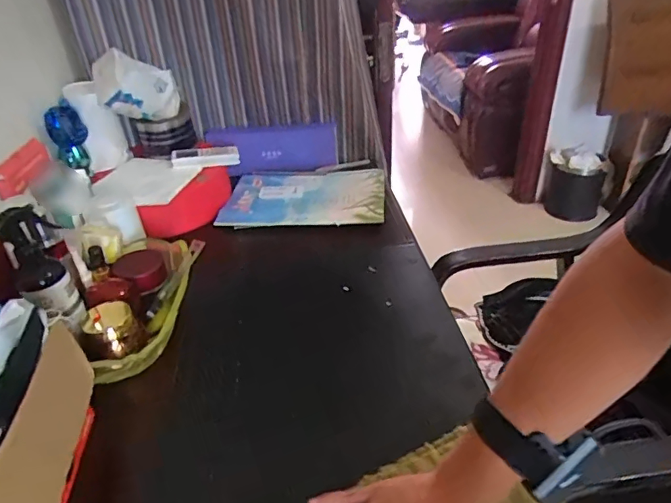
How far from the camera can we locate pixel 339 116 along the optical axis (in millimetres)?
1057

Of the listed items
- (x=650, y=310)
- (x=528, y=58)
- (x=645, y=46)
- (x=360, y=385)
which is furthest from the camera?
(x=528, y=58)

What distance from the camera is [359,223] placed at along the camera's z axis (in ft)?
2.759

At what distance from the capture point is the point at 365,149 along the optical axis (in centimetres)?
111.6

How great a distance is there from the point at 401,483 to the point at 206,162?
2.169 ft

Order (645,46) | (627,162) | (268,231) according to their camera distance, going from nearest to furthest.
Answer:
(268,231)
(645,46)
(627,162)

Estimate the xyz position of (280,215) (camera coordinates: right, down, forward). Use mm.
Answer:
(-97, -62, 868)

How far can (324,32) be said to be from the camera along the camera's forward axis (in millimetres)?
944

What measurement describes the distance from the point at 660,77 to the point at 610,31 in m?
0.266

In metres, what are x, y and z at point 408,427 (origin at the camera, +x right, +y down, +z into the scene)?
(0.101, 0.242, 0.682)

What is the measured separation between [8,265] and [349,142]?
73.1cm

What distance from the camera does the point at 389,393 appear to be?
0.702m

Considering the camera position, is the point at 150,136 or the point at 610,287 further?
the point at 150,136

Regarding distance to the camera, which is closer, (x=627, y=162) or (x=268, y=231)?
(x=268, y=231)

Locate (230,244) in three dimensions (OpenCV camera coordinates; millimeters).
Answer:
(-177, -12, 829)

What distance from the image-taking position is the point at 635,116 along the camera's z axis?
2038 mm

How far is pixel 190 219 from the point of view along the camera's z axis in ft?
2.805

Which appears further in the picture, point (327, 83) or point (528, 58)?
point (528, 58)

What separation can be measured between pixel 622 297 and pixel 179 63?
3.033ft

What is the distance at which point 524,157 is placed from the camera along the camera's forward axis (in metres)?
2.328

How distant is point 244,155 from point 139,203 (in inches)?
10.43

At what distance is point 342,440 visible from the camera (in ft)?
2.204

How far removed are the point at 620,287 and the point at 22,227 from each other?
555mm
